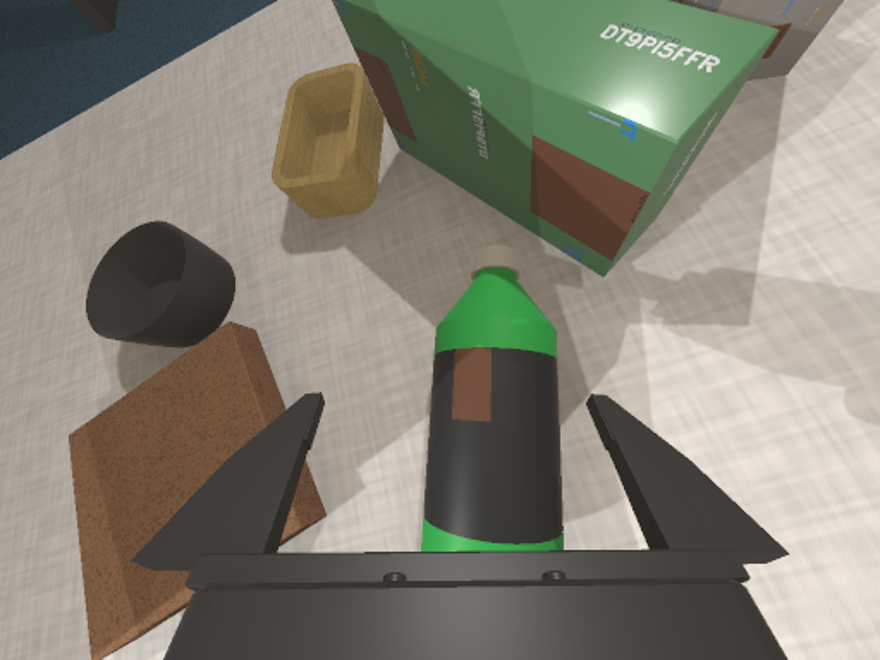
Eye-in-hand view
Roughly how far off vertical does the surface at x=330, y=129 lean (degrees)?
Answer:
90 degrees
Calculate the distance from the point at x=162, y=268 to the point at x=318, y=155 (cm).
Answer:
19 cm
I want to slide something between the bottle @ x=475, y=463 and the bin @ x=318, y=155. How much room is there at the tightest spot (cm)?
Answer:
12 cm
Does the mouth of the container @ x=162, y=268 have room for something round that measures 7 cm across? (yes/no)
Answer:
yes
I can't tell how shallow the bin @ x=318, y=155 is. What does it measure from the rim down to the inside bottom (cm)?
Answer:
3 cm
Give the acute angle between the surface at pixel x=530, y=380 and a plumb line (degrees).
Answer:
55 degrees
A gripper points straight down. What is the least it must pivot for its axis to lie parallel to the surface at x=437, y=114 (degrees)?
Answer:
0 degrees
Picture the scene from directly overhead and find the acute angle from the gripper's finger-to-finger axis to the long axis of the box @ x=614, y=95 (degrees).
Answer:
44 degrees
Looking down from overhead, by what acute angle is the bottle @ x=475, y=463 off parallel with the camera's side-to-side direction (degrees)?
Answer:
86 degrees
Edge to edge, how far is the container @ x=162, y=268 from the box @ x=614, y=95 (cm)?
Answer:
19 cm
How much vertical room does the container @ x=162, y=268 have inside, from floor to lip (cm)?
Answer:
4 cm
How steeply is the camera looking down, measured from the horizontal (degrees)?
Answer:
69 degrees
